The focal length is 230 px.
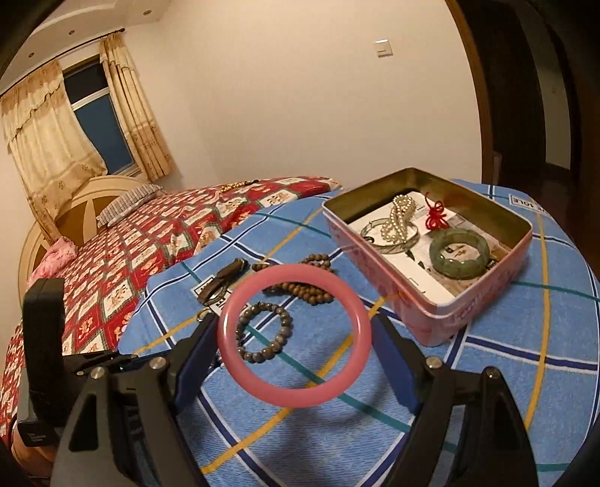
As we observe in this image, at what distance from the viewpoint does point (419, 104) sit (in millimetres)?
830

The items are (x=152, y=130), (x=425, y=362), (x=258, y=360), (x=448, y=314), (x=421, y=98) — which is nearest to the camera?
(x=425, y=362)

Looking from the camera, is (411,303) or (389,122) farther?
(389,122)

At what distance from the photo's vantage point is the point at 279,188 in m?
0.535

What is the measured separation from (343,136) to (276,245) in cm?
119.5

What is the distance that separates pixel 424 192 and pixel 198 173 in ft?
7.583

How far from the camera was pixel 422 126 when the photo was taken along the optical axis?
35.50 inches

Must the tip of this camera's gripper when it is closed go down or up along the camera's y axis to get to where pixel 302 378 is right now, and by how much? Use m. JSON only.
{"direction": "down", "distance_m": 0.052}

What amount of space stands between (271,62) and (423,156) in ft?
3.644

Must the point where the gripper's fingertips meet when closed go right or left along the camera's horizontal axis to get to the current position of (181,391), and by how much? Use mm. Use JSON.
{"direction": "left", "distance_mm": 37}

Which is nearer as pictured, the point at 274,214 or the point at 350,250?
the point at 350,250

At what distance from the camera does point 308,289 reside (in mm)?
216

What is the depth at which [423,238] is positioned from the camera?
222 millimetres

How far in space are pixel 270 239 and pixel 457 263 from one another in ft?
0.770

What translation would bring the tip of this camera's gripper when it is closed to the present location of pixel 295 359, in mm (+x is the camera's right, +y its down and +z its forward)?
(1, 43, 35)

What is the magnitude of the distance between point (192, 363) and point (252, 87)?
5.793 feet

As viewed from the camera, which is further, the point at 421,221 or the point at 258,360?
the point at 421,221

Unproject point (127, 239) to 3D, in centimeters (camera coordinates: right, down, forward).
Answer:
(-64.1, -6.1, 72.1)

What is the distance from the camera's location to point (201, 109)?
5.614ft

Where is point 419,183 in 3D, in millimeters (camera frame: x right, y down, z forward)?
(174, -99, 270)

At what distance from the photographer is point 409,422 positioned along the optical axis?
0.097 m

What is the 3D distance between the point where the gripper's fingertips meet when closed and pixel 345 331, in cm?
6.3

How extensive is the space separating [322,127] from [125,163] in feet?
5.815

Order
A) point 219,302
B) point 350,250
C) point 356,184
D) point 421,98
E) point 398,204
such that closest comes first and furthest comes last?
1. point 350,250
2. point 219,302
3. point 398,204
4. point 421,98
5. point 356,184

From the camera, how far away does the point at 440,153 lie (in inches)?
36.57

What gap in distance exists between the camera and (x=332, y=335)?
172mm

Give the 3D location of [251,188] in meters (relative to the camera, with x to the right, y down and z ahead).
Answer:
(-0.108, -0.175, 0.574)
